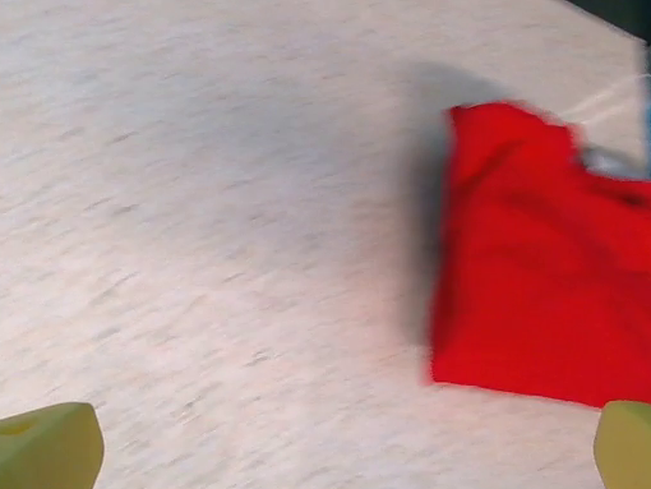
Operator: Which one is closer to the lens, the surface at column 188, row 287 or the surface at column 529, row 398, in this image?
Robot: the surface at column 188, row 287
Operator: How far is the surface at column 321, row 150 located from the surface at column 529, row 398?
Robot: approx. 0.205 metres
Operator: At what distance from the camera does the surface at column 321, row 150 appear?
Robot: approx. 0.304 metres
Operator: Give me the direct distance from the t-shirt near column 568, row 301 to the surface at column 188, row 287.
Robot: approx. 0.195 metres
Operator: How far off is the surface at column 266, row 87 from the surface at column 352, row 123?
Robot: approx. 0.058 metres
